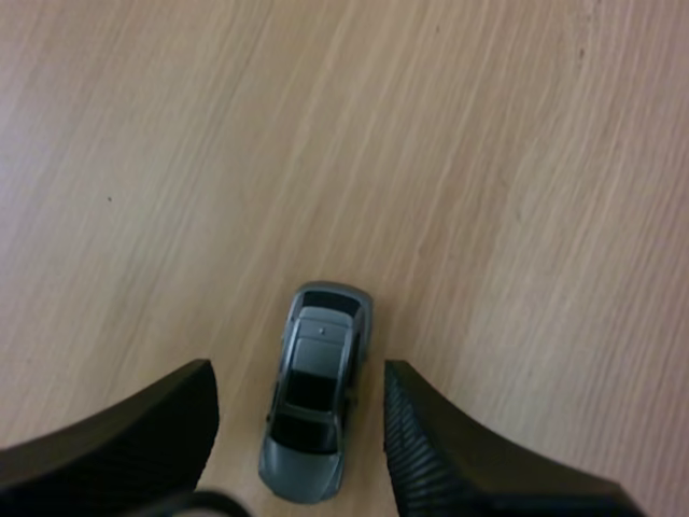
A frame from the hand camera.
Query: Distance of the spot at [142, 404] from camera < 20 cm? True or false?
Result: true
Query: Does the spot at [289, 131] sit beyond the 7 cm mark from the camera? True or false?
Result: true
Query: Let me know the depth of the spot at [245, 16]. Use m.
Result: 0.156 m
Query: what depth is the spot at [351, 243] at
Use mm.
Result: 146 mm
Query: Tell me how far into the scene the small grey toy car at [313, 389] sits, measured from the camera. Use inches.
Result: 4.8 in
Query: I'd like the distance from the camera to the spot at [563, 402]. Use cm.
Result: 14.0 cm
